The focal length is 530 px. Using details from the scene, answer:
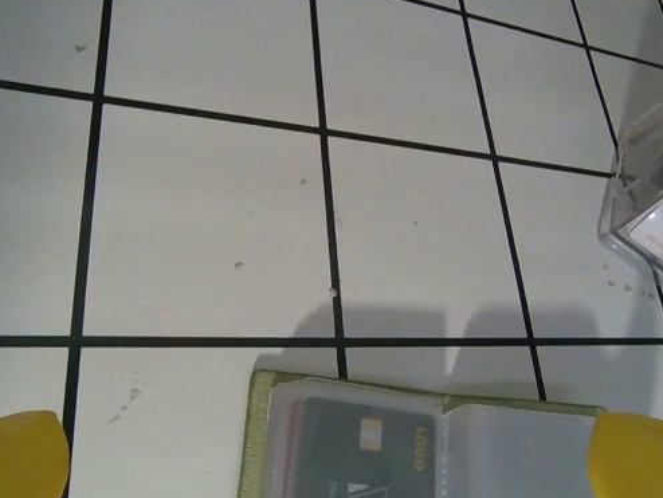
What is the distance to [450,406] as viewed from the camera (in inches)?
8.85

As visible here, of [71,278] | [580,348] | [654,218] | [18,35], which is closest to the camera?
[71,278]

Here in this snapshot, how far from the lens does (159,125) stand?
0.724 ft

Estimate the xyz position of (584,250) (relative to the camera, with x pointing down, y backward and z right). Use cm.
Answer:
(0.1, -29.1, 13.8)

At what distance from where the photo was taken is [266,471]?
0.185 metres

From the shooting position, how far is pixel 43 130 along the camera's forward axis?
20.1cm

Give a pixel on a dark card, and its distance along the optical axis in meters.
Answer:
(361,486), 0.189 meters

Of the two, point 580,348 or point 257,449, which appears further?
point 580,348

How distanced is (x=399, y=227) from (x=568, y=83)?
17.6 centimetres

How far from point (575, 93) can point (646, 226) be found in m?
0.100

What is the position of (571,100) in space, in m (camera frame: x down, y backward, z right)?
(-0.093, -0.334, 0.150)

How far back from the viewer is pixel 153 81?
227mm

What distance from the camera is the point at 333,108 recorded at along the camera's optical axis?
0.259 m

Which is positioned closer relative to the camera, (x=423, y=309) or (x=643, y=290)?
(x=423, y=309)

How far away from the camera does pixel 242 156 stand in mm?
231

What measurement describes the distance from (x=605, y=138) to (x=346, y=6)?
0.181 m

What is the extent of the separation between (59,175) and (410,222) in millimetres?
151

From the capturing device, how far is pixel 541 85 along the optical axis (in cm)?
32.7
